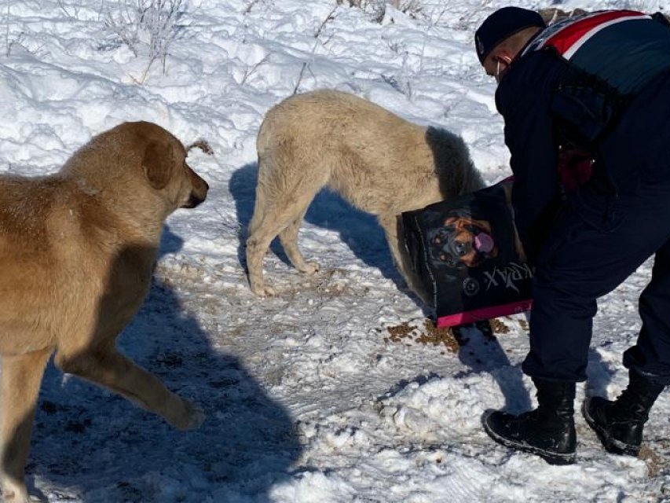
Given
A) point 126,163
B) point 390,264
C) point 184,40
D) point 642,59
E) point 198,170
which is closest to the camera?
point 642,59

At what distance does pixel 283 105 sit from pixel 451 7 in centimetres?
994

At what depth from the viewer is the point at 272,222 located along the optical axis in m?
5.99

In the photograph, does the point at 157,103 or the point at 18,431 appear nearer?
the point at 18,431

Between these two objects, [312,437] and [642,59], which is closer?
[642,59]

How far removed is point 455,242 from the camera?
17.4 ft

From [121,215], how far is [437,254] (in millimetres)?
2255

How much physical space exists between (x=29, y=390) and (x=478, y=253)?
2.95m

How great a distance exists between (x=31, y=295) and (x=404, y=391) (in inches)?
81.9

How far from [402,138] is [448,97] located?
173 inches

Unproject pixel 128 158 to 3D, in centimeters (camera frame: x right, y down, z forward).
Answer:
(-102, -46, 392)

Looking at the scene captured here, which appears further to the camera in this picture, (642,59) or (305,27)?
(305,27)

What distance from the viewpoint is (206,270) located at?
237 inches

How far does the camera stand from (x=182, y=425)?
13.2 feet

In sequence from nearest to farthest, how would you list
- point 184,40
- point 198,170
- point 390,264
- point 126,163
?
point 126,163
point 390,264
point 198,170
point 184,40

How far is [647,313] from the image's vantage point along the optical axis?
390 centimetres

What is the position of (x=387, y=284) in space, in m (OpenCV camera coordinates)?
(0.40, 0.25, 6.18)

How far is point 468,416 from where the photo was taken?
14.1ft

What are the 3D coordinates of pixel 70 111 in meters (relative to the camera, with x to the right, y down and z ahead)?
(-2.63, -1.39, 7.90)

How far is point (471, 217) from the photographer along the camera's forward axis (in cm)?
536

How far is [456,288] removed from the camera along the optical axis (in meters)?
5.23

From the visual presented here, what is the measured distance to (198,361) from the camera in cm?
491

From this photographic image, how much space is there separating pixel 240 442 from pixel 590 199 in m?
2.07
